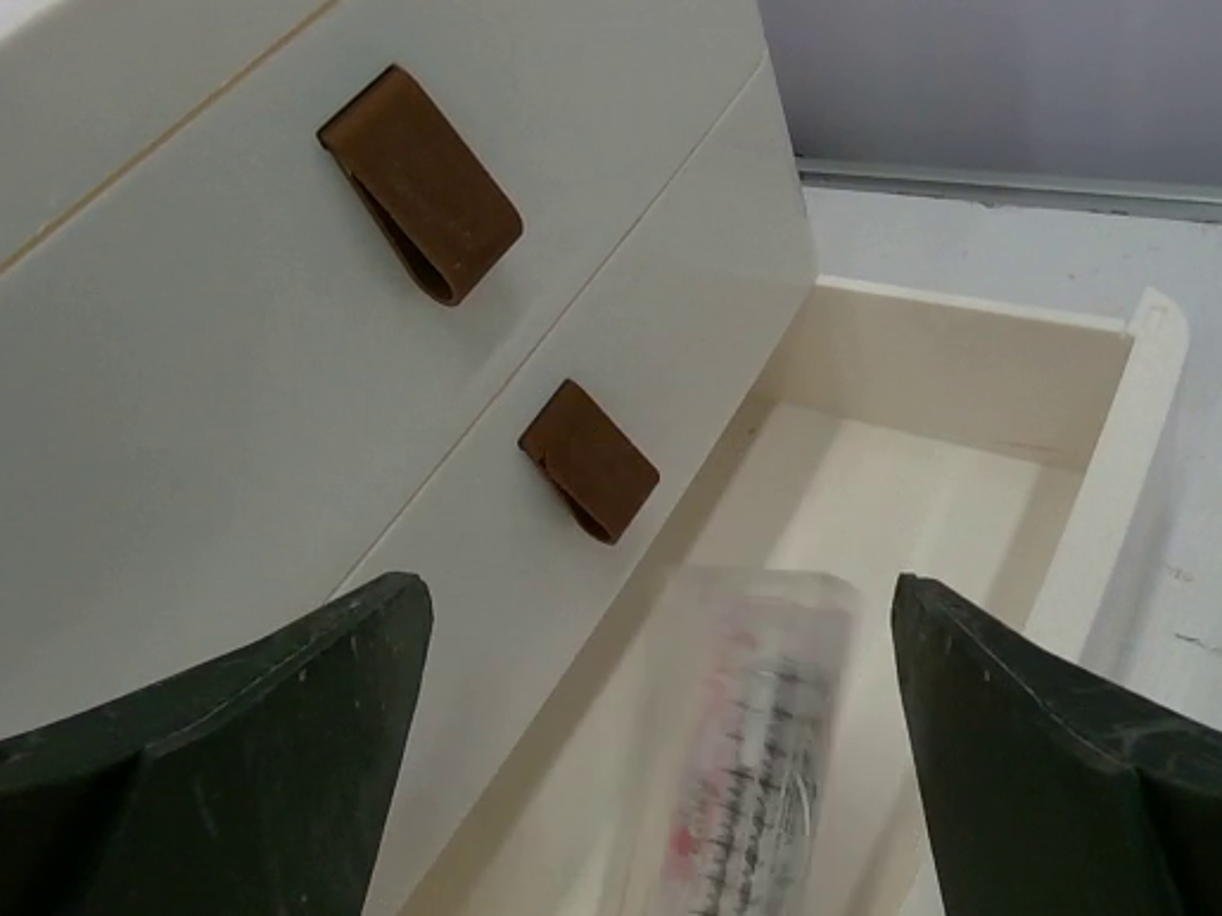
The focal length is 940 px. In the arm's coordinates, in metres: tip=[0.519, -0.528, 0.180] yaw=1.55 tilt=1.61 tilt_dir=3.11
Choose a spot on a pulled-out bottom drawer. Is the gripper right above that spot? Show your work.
Pulled-out bottom drawer: pixel (1087, 509)
Going straight down, the gripper lands at: (832, 902)
Offset right in the image: about 0.083 m
Offset up in the image: about 0.062 m
Image right, in the arm's axes = (cos(yaw), sin(yaw)) = (cos(1.55), sin(1.55)) = (0.021, 1.000)
Image up, in the arm's axes = (-sin(yaw), cos(yaw)) = (-1.000, 0.021)
Move = offset right * image right + offset up * image up = 0.083 * (0.021, 1.000) + 0.062 * (-1.000, 0.021) = (-0.060, 0.084) m
New position = tip + move = (0.519, -0.528) + (-0.060, 0.084) = (0.459, -0.444) m
Length of the move = sqrt((-0.060)^2 + 0.084^2) = 0.103 m
Lined up (within 0.02 m)? 0.103 >= 0.02, so no
